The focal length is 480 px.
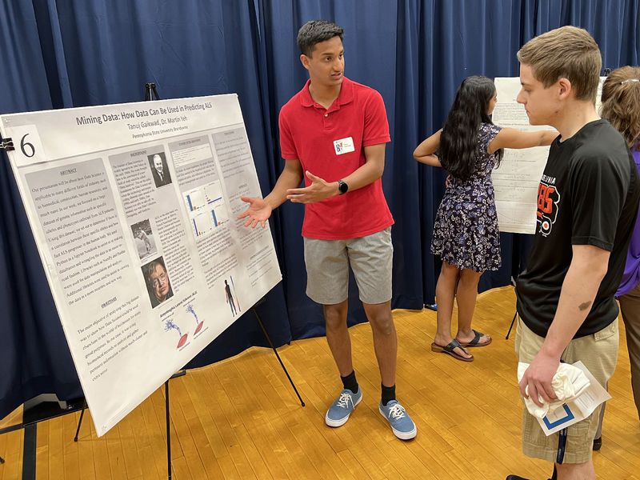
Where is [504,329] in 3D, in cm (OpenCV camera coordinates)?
(113, 55, 295)

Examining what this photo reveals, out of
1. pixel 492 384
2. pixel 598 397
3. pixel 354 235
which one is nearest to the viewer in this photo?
pixel 598 397

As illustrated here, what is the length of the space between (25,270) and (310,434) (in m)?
1.53

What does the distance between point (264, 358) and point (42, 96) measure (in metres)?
1.73

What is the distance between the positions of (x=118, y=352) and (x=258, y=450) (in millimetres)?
882

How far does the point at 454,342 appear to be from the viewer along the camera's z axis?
2676 millimetres

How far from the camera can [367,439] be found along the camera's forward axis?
2.05 metres

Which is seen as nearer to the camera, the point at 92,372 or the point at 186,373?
the point at 92,372

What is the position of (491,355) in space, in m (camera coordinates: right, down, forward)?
(0.94, 0.64, 2.65)

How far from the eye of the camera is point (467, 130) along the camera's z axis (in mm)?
2359

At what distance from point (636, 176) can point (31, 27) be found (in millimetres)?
2320

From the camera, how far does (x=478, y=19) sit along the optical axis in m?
3.13

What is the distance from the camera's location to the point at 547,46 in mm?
1097

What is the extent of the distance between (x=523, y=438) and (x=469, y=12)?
8.86ft

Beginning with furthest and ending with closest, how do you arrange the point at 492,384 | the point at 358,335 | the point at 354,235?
1. the point at 358,335
2. the point at 492,384
3. the point at 354,235

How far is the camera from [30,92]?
84.0 inches

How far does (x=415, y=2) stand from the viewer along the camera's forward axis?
114 inches

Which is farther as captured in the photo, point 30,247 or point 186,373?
point 186,373

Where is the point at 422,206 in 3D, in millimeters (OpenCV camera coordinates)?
(687, -229, 3252)

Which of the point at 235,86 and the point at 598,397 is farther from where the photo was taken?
the point at 235,86

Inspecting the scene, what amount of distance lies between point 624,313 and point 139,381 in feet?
5.60

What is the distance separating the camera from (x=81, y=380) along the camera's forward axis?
1.33m

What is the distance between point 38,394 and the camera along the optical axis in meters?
2.41
